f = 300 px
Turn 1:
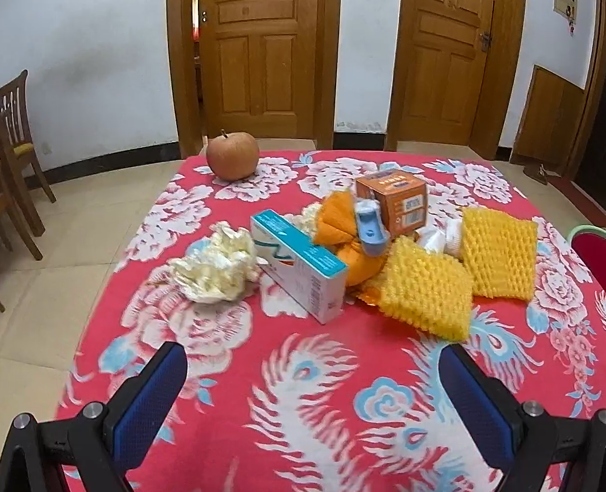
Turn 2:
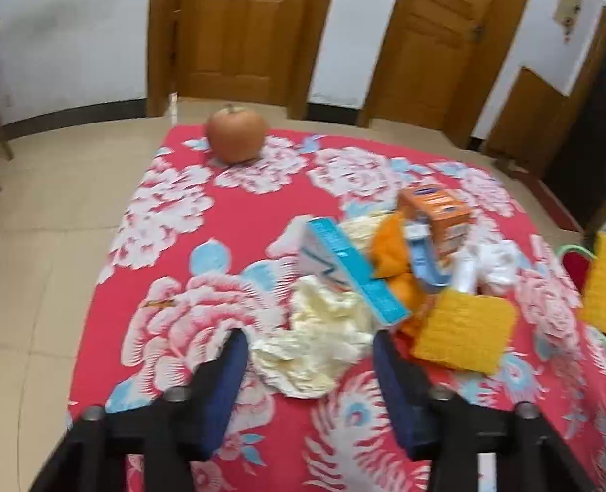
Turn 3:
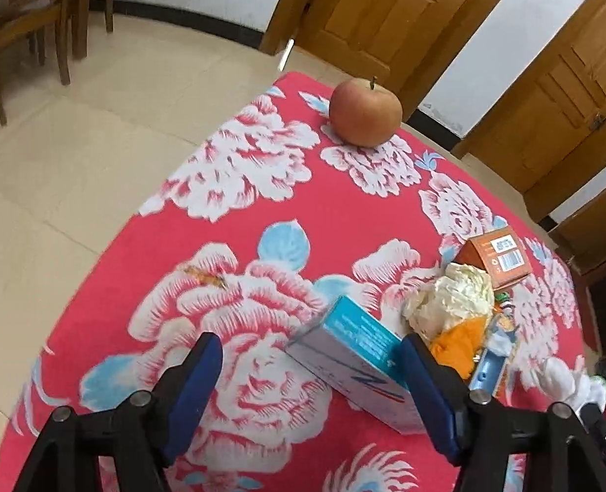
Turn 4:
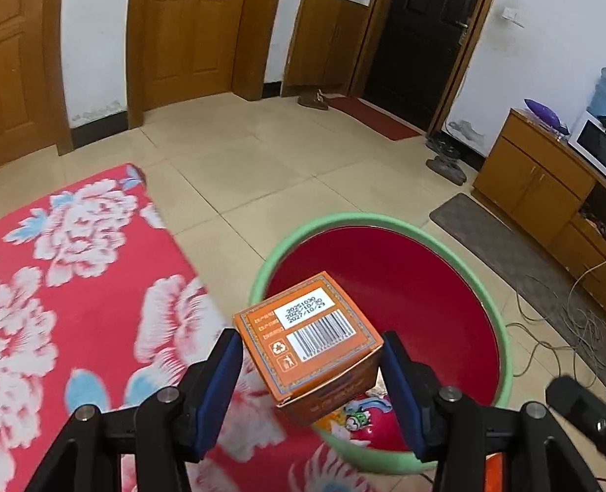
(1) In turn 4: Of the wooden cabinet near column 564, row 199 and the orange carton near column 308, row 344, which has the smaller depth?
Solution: the orange carton
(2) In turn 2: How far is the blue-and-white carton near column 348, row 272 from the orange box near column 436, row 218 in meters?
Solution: 0.083 m
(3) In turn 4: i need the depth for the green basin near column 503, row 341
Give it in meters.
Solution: 0.228 m
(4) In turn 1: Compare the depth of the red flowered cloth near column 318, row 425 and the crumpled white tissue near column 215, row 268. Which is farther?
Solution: the crumpled white tissue
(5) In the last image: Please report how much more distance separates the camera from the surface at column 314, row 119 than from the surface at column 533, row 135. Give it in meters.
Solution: 0.774 m
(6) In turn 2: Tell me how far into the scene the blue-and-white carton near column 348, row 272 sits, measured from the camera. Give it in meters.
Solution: 0.178 m
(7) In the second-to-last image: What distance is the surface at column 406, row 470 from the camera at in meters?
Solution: 0.134 m
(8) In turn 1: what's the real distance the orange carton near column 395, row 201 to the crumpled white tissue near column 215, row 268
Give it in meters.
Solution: 0.148 m
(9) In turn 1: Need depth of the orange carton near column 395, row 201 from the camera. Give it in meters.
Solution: 0.233 m
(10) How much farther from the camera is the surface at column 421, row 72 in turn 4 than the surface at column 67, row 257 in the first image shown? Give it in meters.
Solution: 0.920 m
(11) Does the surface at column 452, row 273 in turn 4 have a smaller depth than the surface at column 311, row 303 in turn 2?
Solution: no
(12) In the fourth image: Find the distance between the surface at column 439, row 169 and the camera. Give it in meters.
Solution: 1.685 m
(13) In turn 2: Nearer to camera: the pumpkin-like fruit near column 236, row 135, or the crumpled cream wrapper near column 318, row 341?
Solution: the crumpled cream wrapper
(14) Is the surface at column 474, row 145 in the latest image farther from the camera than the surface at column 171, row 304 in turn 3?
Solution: yes
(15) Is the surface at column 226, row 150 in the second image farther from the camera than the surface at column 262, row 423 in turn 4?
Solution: yes
